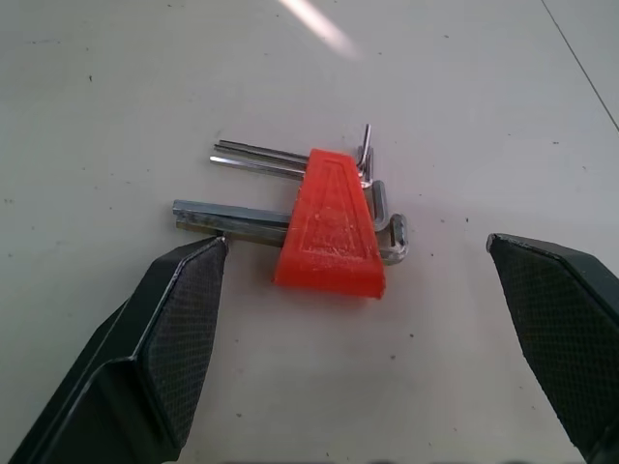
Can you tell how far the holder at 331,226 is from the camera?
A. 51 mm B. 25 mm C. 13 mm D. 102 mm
D.
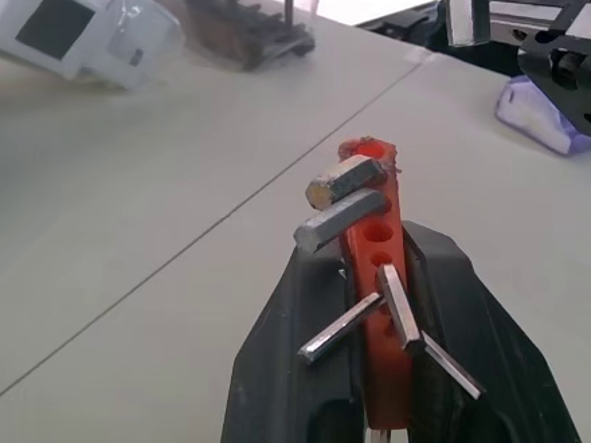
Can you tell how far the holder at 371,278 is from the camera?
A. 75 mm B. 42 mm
A.
